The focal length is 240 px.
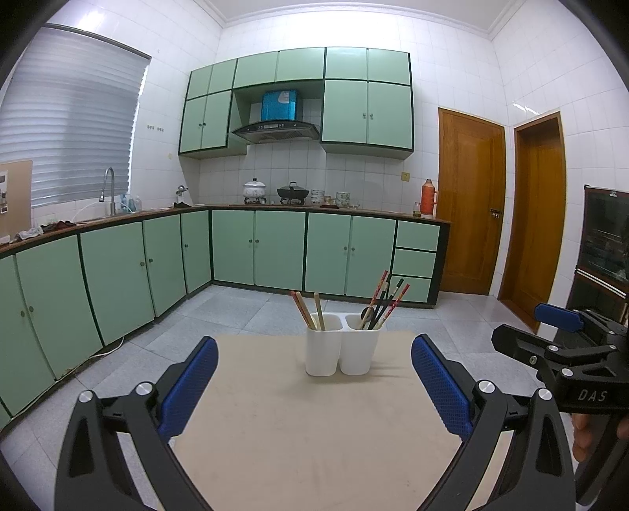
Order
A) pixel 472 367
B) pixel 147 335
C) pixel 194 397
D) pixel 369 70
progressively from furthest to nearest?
pixel 369 70 → pixel 147 335 → pixel 472 367 → pixel 194 397

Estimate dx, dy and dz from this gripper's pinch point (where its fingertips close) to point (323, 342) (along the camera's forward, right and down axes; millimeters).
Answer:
(322, 17, 110)

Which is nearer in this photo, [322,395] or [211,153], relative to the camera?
[322,395]

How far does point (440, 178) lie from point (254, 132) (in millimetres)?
1920

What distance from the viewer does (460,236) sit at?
2.275m

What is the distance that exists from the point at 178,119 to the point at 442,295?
3442 millimetres

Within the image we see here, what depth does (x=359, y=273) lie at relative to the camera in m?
2.014

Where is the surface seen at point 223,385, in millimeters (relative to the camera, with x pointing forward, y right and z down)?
(426, -185, 239)

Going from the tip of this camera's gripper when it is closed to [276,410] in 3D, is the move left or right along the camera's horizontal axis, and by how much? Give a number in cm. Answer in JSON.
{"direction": "left", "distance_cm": 6.8}

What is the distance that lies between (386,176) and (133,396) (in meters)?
2.529

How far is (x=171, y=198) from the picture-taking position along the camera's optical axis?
2.133 metres

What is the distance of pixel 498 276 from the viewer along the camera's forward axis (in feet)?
7.317

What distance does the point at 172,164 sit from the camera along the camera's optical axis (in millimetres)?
2046

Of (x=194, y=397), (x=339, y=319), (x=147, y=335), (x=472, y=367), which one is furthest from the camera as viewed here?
(x=147, y=335)

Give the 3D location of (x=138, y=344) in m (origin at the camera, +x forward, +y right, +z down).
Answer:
(1.194, -1.136, 0.492)

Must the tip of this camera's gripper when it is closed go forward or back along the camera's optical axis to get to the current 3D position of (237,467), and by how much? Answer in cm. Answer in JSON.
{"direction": "forward", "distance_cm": 12.0}

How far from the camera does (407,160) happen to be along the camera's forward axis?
216.6 centimetres

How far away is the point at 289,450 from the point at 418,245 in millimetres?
1862

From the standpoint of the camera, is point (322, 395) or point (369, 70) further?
point (369, 70)

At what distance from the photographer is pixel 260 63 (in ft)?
5.550

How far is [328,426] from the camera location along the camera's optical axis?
0.351 meters

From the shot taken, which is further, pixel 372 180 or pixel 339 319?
pixel 372 180

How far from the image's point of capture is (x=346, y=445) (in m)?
0.309

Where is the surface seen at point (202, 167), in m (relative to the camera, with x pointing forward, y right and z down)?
(2.532, -1.360, -1.224)

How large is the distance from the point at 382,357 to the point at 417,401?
0.536 ft

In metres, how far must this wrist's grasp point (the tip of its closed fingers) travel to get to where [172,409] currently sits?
0.084

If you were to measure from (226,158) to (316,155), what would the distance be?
3.484ft
